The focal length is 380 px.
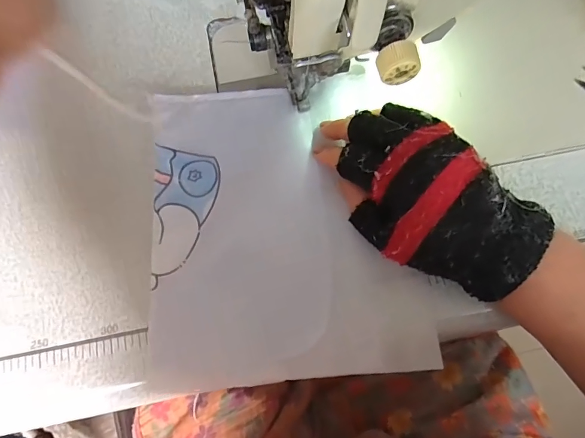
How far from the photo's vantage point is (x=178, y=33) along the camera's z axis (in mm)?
336

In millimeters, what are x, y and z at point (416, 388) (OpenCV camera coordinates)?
(137, 187, 428)

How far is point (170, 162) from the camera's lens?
0.290 m

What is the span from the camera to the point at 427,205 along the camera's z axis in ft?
0.744

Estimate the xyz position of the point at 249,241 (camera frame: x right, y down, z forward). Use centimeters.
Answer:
(-3.1, 1.6, 27.7)

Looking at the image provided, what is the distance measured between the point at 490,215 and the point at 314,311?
12.7 centimetres

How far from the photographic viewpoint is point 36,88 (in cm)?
31.2

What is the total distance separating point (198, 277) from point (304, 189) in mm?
100

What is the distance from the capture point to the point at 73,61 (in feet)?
1.077

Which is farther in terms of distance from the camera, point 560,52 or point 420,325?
point 560,52

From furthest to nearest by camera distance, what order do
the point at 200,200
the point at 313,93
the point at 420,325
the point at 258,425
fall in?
the point at 258,425
the point at 313,93
the point at 200,200
the point at 420,325

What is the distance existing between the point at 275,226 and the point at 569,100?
266mm

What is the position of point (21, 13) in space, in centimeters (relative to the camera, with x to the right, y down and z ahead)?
(-19.6, -14.9, 27.4)

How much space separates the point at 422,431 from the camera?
15.53 inches

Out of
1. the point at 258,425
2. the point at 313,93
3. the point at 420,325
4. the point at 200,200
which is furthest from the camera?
the point at 258,425

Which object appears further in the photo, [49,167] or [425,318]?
[49,167]

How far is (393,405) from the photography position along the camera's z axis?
1.421ft

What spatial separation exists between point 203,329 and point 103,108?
0.655 ft

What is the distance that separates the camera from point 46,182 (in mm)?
304

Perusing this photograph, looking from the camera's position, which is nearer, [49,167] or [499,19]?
[49,167]

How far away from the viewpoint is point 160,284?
0.262 metres

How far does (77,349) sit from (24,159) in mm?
160

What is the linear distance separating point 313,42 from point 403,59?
0.247 feet
